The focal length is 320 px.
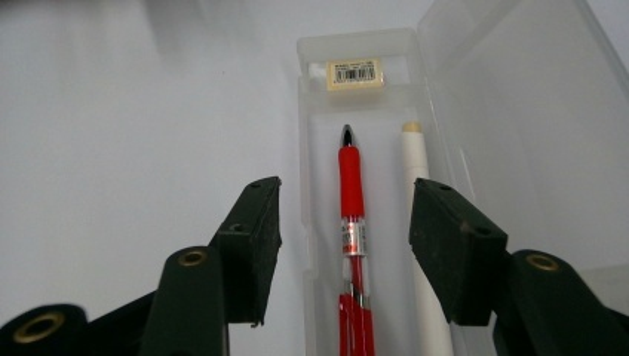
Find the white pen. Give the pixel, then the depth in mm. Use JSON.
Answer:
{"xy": [416, 157], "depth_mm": 165}

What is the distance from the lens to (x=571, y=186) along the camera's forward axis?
0.376ft

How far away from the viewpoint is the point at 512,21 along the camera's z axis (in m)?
0.129

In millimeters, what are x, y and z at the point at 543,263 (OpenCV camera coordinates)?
(47, 17, 65)

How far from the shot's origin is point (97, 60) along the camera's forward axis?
0.770 ft

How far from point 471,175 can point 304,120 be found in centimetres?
9.9

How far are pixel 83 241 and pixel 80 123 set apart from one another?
8.3 centimetres

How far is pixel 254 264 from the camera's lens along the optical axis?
7.2cm

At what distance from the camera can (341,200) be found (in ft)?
0.538

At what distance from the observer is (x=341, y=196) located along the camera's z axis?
16.5 cm

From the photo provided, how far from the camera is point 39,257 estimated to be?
0.579ft

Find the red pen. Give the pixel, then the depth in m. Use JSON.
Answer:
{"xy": [352, 178], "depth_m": 0.166}

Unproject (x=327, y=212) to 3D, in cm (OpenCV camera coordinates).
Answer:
(0.7, 1.9, 17.2)

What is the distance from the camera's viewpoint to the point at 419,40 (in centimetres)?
20.5

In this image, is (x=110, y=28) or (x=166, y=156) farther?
(x=110, y=28)

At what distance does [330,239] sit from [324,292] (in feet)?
0.086

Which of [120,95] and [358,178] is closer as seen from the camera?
[358,178]

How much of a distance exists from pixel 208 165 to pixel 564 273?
17.1 cm

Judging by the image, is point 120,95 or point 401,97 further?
point 120,95
